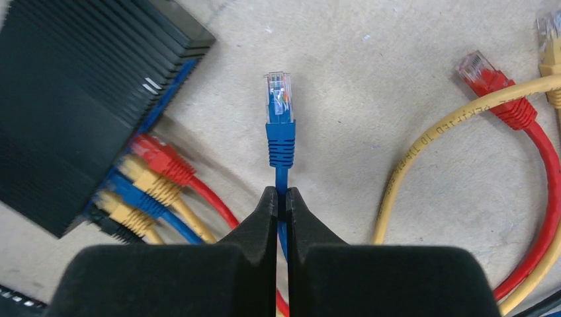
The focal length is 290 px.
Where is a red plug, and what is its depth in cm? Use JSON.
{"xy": [168, 164], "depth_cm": 14.5}
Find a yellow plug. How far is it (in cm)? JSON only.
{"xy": [164, 191], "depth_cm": 15.0}
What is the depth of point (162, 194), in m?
0.150
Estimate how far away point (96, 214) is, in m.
0.165
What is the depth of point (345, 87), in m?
0.143
